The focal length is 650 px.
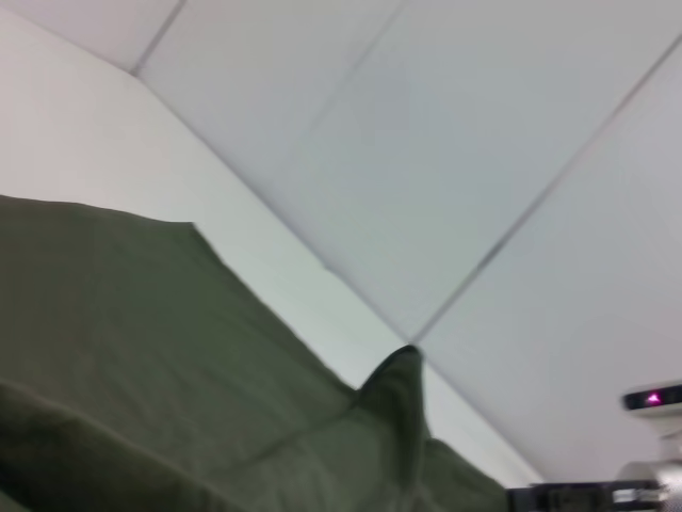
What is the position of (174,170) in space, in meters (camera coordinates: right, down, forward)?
(-0.222, -0.125, 0.904)

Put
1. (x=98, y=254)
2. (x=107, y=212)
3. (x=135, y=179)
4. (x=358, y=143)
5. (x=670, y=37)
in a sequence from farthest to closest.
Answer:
(x=358, y=143) → (x=670, y=37) → (x=135, y=179) → (x=107, y=212) → (x=98, y=254)

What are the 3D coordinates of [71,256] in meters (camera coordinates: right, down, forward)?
(-0.197, -0.003, 0.491)

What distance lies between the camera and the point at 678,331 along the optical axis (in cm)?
84.8

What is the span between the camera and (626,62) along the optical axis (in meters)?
0.899

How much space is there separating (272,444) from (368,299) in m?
0.582

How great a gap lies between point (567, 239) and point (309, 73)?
1.696 ft

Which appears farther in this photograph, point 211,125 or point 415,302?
point 211,125

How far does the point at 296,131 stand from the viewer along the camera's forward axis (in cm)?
112.5

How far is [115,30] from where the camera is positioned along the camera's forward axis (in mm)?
1184

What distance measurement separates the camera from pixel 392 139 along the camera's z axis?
104.4cm

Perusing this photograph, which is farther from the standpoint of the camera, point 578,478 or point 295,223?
point 295,223

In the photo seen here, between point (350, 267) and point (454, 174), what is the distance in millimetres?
220

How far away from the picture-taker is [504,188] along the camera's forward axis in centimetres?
95.5

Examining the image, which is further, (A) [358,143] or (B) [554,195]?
(A) [358,143]

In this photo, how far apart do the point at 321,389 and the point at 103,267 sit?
219 millimetres

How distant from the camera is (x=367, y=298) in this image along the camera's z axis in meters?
1.027

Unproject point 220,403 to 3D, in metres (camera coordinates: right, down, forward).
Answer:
(-0.080, 0.100, 0.456)

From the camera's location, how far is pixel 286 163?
112.7 cm

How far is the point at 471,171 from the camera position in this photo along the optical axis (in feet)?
3.215

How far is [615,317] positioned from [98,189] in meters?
0.669

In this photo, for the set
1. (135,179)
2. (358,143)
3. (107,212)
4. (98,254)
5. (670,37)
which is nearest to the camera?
(98,254)

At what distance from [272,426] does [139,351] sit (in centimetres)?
11.3
